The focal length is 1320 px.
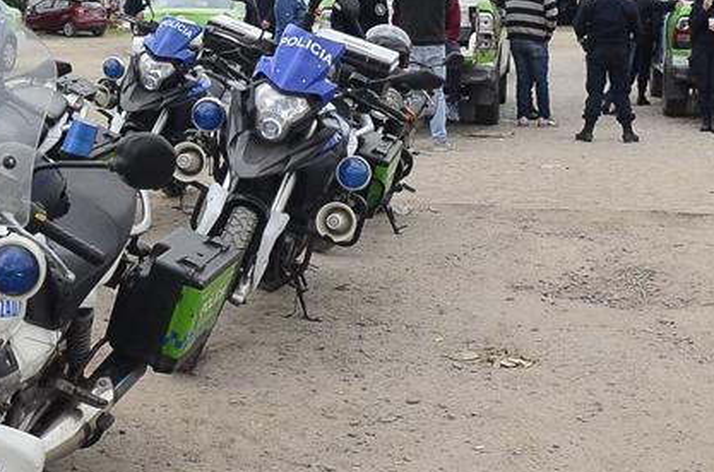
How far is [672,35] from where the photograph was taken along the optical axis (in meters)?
15.7

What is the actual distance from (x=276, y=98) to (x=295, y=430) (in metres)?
1.69

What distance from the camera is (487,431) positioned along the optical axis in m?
5.14

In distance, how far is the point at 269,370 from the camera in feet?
19.2

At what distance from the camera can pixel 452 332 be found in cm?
652

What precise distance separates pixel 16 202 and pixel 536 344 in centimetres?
359

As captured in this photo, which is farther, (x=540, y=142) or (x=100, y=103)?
(x=540, y=142)

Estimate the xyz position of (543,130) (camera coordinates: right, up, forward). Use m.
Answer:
(2.02, 1.15, 14.46)

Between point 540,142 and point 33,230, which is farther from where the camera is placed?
point 540,142

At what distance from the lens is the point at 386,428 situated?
5.15m

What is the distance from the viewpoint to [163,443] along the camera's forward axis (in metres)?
4.87

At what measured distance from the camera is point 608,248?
27.4 ft

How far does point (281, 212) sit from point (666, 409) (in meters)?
1.95

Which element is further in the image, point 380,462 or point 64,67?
point 380,462

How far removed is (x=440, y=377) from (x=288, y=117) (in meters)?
1.36

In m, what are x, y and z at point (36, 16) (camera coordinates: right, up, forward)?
(-9.92, 6.82, 40.03)

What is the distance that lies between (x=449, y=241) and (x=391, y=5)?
589 cm

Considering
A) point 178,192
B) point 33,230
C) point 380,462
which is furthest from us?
point 178,192

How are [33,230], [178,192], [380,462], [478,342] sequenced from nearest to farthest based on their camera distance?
[33,230] < [380,462] < [478,342] < [178,192]

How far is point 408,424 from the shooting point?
5.20 meters

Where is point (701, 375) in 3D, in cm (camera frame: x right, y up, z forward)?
(149, -60, 587)

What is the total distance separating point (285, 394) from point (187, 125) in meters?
3.81

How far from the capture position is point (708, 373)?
589 cm
